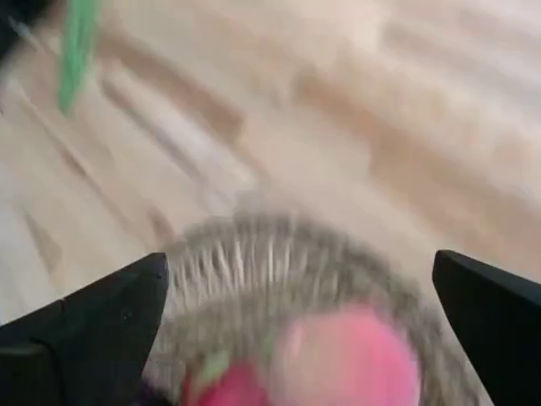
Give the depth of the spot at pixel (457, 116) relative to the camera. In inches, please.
12.1
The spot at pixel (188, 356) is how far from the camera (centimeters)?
35.3
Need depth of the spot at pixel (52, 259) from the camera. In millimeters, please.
456
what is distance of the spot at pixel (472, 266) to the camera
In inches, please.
3.6
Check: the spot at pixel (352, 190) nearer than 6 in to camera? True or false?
False.
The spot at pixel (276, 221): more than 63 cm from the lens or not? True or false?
False.
